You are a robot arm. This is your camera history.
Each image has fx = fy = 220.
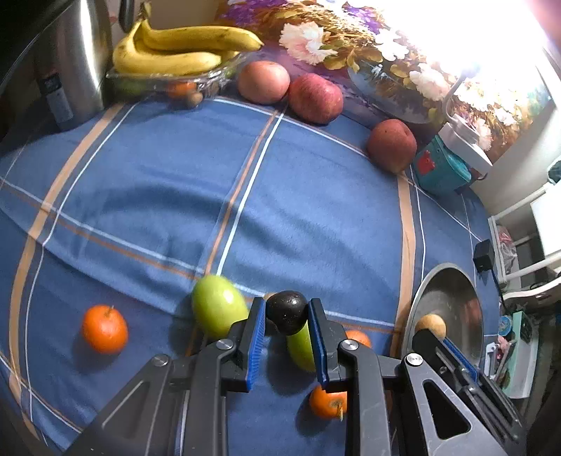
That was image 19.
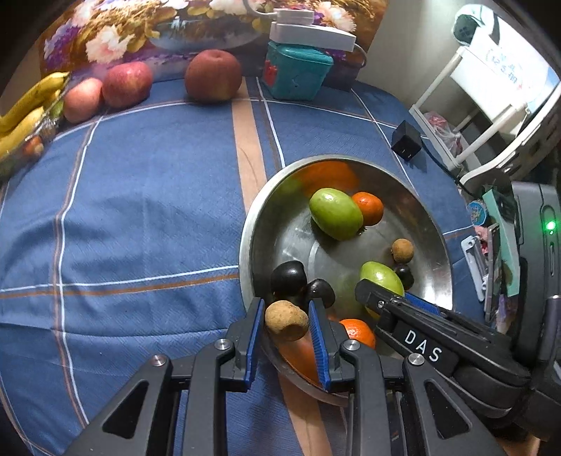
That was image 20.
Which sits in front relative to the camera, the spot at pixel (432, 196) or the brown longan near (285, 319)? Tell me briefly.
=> Going with the brown longan near (285, 319).
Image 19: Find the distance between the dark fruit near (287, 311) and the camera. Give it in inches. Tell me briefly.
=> I'd estimate 4.5in.
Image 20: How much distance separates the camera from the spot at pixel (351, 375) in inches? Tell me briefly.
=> The camera is 2.5in from the spot at pixel (351, 375).
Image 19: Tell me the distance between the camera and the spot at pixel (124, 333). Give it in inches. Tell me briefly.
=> 4.6in, roughly.
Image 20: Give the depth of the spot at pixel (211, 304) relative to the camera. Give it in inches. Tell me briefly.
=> Somewhere near 5.8in.
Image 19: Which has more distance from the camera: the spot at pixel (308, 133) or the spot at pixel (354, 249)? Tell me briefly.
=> I'd go with the spot at pixel (308, 133).
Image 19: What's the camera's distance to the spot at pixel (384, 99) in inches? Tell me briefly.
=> 10.1in from the camera.
